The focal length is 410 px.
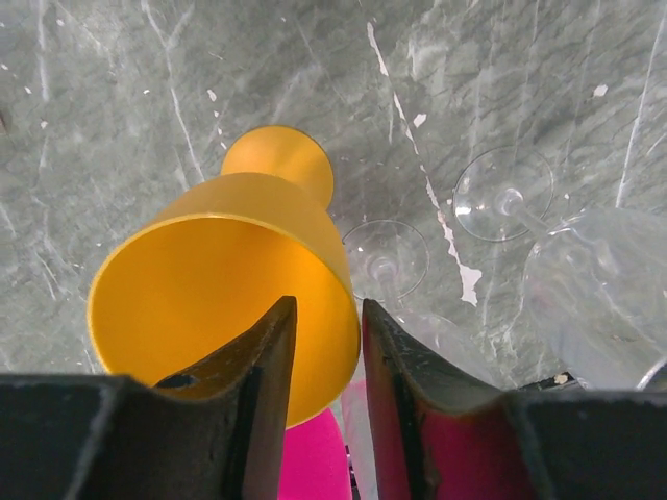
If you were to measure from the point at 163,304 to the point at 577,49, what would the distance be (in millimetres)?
265

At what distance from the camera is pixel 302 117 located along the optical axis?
0.253 meters

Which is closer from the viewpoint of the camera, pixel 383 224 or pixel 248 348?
pixel 248 348

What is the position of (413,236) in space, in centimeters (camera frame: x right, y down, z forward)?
(5.8, -1.1, 29.2)

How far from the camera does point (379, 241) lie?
29.3cm

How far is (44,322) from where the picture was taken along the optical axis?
0.320 meters

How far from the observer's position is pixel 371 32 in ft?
0.763

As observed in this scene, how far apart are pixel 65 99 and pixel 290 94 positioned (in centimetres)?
13.7

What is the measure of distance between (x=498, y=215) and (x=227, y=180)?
0.674 ft

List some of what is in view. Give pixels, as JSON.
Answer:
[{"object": "orange wine glass", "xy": [229, 281]}]

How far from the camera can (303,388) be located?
5.88 inches

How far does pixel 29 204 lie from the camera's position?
27.6cm

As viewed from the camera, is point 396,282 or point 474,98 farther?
point 396,282

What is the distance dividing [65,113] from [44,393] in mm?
275

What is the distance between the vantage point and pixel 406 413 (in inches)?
2.78

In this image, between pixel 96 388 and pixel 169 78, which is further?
pixel 169 78

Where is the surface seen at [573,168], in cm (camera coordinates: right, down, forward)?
(16.1, -5.7, 27.1)

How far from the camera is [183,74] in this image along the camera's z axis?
241 millimetres
